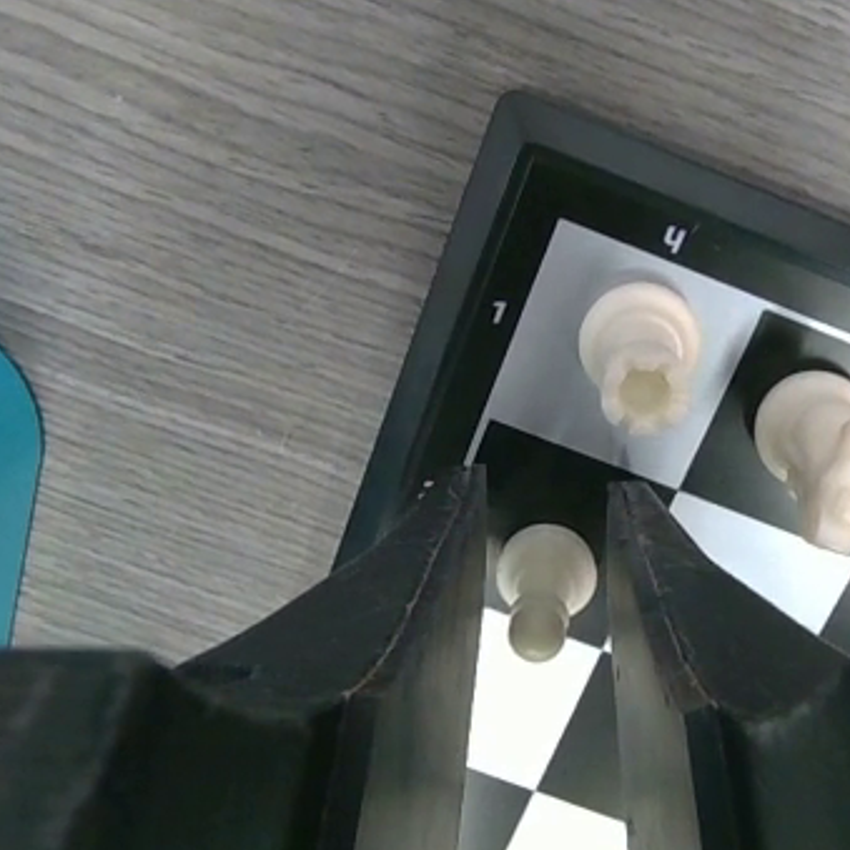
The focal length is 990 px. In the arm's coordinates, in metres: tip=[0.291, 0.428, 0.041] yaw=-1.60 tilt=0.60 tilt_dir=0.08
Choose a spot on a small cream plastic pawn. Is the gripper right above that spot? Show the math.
Small cream plastic pawn: pixel (537, 590)
Where the gripper would land: (545, 487)
Gap right in the picture: about 0.000 m
Gap up in the picture: about -0.012 m
Picture right, in the arm's axes = (cos(yaw), sin(yaw)) = (cos(-1.60), sin(-1.60)) = (-0.029, -1.000)
Picture up, in the arm's axes = (-sin(yaw), cos(yaw)) = (1.000, -0.029)
Move = gap right * picture right + gap up * picture up = 0.000 * (-0.029, -1.000) + (-0.012) * (1.000, -0.029) = (-0.012, 0.000) m
Goal = tip + move = (0.291, 0.428) + (-0.012, 0.000) = (0.279, 0.428) m
Distance to move = sqrt((-0.012)^2 + 0.000^2) = 0.012 m
Lined up (within 0.02 m)? 0.012 < 0.02, so yes
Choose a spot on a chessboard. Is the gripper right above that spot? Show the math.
Chessboard: pixel (475, 272)
Where the gripper would land: (545, 487)
Gap right in the picture: about -0.010 m
Gap up in the picture: about 0.034 m
Picture right, in the arm's axes = (cos(yaw), sin(yaw)) = (cos(-1.60), sin(-1.60)) = (-0.029, -1.000)
Picture up, in the arm's axes = (-sin(yaw), cos(yaw)) = (1.000, -0.029)
Move = gap right * picture right + gap up * picture up = -0.010 * (-0.029, -1.000) + 0.034 * (1.000, -0.029) = (0.034, 0.009) m
Goal = tip + move = (0.291, 0.428) + (0.034, 0.009) = (0.325, 0.437) m
Distance to move = sqrt(0.034^2 + 0.009^2) = 0.035 m
Lined up (within 0.02 m)? 0.035 >= 0.02, so no
